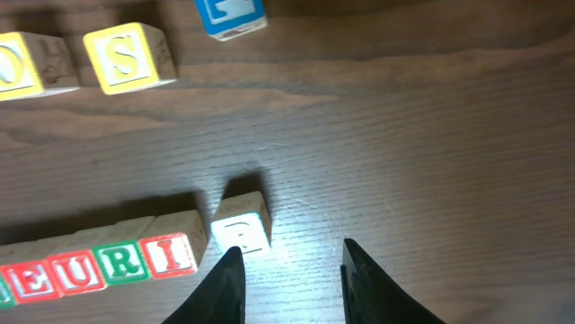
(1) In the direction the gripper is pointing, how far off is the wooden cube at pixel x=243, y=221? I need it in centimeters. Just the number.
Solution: 7.0
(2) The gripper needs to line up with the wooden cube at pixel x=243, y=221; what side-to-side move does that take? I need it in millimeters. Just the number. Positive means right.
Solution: -25
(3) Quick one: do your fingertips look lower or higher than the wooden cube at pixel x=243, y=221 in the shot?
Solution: lower
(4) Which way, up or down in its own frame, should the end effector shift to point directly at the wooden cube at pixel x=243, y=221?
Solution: down
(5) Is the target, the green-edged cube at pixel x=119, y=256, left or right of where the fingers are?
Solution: left
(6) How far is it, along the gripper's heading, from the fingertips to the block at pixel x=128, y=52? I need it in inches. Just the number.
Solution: 3.2
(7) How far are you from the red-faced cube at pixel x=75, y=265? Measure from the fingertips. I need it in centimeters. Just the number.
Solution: 15.9
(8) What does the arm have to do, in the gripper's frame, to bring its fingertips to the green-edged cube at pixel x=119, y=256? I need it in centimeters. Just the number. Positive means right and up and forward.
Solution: (-10.2, -5.6, 6.5)
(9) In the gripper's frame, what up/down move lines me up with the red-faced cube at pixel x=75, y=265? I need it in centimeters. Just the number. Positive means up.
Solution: -6.3
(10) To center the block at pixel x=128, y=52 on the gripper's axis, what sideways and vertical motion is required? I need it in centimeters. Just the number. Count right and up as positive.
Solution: (-7.8, 6.0)
